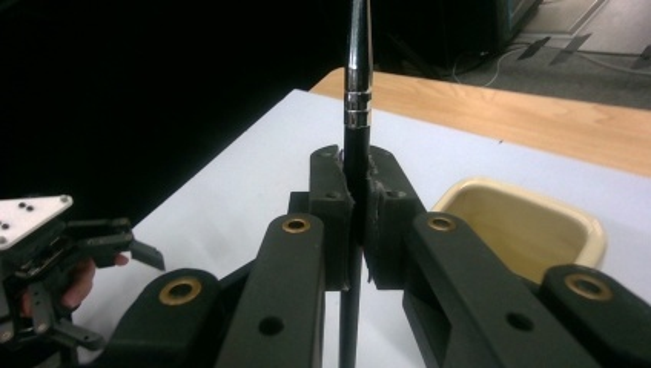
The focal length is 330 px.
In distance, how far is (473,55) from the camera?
153.6 cm

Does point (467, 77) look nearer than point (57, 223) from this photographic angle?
No

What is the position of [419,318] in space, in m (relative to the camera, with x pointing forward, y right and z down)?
(0.074, 0.021, 0.030)

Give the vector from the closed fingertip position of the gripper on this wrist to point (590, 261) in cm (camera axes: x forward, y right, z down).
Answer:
(3.8, 11.2, 2.9)

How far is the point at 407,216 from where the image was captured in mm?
83

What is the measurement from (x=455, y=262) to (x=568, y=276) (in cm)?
2.1

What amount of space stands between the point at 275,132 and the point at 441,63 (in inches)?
48.37

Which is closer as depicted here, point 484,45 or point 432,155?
point 432,155

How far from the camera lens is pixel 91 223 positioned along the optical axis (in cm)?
34.1

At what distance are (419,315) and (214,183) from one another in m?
0.501

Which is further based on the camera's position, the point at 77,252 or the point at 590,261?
the point at 77,252

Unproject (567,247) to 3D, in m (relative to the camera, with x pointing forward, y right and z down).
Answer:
(0.177, 0.130, 0.034)

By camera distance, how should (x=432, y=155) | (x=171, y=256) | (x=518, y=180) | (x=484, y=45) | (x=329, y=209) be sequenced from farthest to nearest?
(x=484, y=45) > (x=171, y=256) > (x=432, y=155) > (x=518, y=180) > (x=329, y=209)

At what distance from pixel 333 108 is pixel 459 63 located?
130.3cm

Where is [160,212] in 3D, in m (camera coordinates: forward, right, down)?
(0.542, -0.268, 0.047)

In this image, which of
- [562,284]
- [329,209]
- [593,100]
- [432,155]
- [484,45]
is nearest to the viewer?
[562,284]

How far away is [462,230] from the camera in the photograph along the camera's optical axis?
2.87 inches

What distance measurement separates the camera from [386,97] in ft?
1.748

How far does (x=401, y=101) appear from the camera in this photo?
50.8 cm

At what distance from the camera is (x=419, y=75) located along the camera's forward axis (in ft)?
5.037

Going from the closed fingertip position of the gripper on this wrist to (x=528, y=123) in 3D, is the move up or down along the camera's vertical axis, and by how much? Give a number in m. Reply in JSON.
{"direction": "up", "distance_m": 0.076}

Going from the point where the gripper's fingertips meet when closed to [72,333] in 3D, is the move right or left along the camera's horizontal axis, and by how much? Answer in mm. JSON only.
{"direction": "left", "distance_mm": 218}

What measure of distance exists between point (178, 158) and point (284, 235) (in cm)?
92.0

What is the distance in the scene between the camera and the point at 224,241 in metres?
0.432

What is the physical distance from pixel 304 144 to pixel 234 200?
0.131 meters

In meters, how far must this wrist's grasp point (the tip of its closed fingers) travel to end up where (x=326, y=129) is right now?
0.400

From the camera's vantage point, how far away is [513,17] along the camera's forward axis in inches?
57.82
